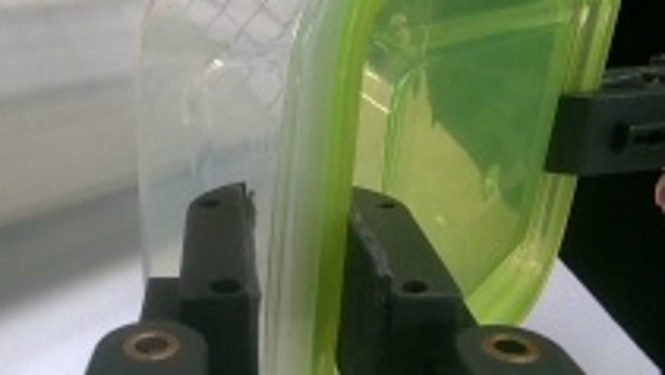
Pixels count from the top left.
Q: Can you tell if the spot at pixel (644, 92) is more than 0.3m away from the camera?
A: No.
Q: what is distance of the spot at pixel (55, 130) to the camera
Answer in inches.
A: Roughly 14.1in.
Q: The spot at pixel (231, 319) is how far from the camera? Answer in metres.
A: Roughly 0.081m.
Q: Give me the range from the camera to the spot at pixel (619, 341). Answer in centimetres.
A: Roughly 58.1cm.
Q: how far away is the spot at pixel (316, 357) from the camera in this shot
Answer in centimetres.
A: Roughly 10.3cm.
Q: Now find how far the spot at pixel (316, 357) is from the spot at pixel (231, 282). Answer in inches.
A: Roughly 1.0in.
